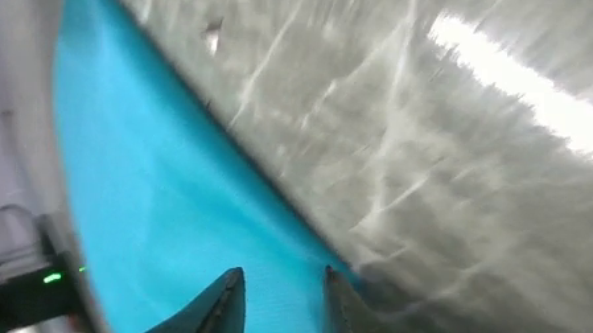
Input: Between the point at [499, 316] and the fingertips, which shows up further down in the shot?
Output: In the shot, the point at [499, 316] appears further down.
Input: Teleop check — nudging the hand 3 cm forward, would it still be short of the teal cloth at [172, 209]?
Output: Yes
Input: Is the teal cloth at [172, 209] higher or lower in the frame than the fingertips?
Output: The teal cloth at [172, 209] is higher in the frame.
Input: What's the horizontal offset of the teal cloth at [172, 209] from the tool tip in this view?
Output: Looks like 4.8 cm to the left.
